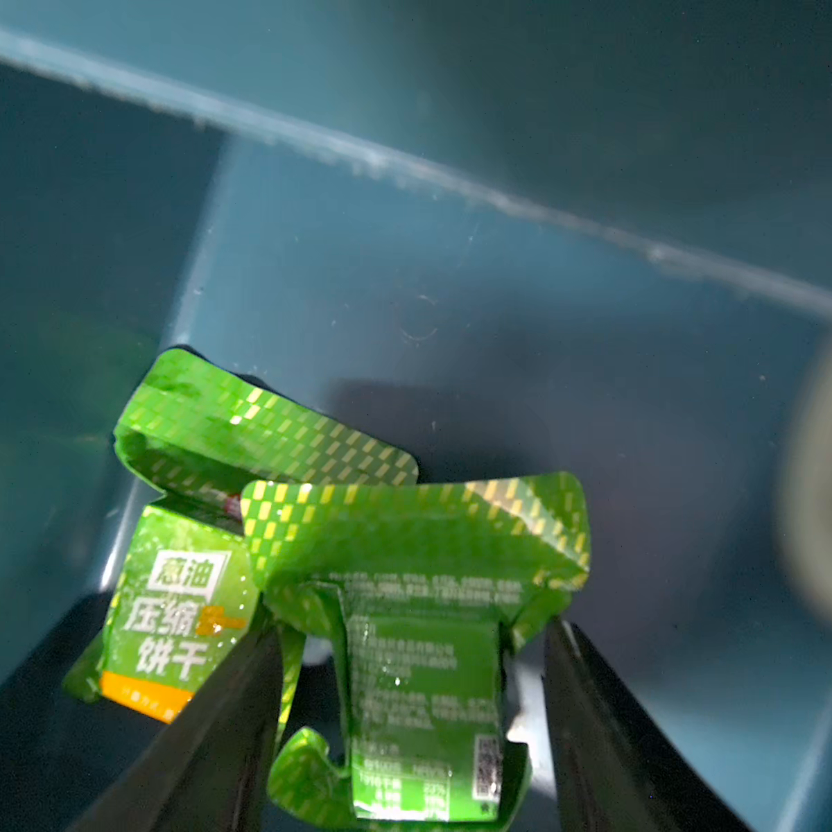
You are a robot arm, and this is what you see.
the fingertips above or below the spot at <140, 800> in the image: above
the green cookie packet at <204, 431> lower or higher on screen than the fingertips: higher
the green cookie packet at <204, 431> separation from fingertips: 6.7 cm
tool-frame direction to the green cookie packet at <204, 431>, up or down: up
